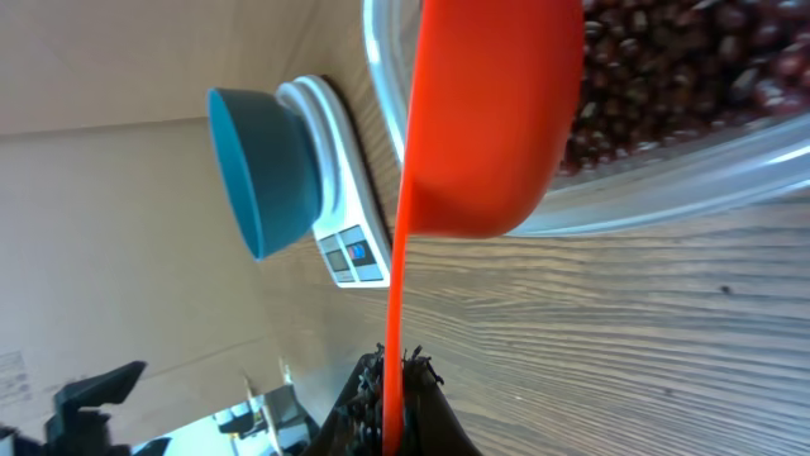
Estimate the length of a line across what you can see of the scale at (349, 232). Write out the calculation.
Real span ~ 21.3 cm
Edge pixels: (299, 77), (368, 286)
Span in pixels = sqrt((368 - 299)**2 + (286 - 77)**2) = 220 px
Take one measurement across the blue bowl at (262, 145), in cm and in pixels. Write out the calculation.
Real span ~ 13.8 cm
Edge pixels: (247, 91), (290, 243)
Span in pixels = sqrt((290 - 247)**2 + (243 - 91)**2) = 158 px
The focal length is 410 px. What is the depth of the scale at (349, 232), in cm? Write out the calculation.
Distance from the camera = focal length * real span / span in pixels = 410 * 21.3 / 220 = 39.7 cm
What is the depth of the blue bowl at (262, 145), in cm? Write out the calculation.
Distance from the camera = focal length * real span / span in pixels = 410 * 13.8 / 158 = 35.8 cm
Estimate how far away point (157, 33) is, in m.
0.67
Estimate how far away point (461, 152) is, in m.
0.09
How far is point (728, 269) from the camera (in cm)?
14.4
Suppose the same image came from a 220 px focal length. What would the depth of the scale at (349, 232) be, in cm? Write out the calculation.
Distance from the camera = focal length * real span / span in pixels = 220 * 21.3 / 220 = 21.3 cm
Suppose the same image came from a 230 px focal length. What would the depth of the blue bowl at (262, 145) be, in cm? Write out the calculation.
Distance from the camera = focal length * real span / span in pixels = 230 * 13.8 / 158 = 20.1 cm
